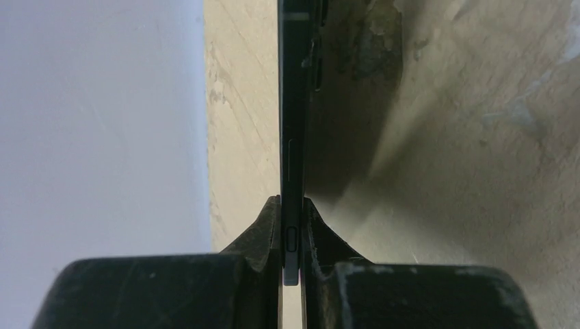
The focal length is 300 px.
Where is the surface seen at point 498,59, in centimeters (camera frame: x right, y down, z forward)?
(5.3, -2.8, 7.7)

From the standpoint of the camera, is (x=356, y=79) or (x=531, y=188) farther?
(x=356, y=79)

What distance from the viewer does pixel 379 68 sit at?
0.108m

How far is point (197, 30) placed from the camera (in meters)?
0.245

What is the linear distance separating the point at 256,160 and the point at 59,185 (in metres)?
0.228

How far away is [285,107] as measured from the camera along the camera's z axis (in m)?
0.076

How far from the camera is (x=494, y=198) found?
0.090m

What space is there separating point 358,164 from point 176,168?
31.8cm

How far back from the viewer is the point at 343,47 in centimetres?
11.9

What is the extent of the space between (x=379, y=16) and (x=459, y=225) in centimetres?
7.8

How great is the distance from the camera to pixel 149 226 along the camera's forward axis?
46.9cm

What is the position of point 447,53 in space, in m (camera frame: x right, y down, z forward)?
(0.045, -0.034, 0.087)

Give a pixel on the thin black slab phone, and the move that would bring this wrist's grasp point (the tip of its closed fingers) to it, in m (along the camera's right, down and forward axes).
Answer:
(294, 103), offset (0.002, -0.043, -0.073)

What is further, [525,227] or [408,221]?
[408,221]

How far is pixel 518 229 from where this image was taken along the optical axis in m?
0.088

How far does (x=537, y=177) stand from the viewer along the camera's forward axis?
79 mm

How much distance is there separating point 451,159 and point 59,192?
37.4cm

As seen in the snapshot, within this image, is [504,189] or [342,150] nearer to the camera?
[504,189]
